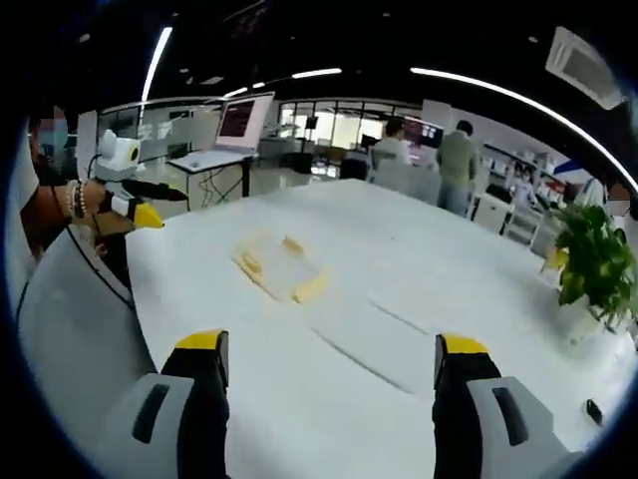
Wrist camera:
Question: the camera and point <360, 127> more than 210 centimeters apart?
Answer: yes

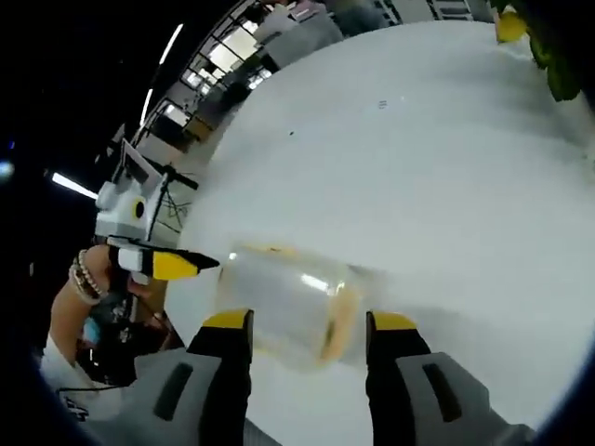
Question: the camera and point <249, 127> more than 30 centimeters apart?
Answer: yes

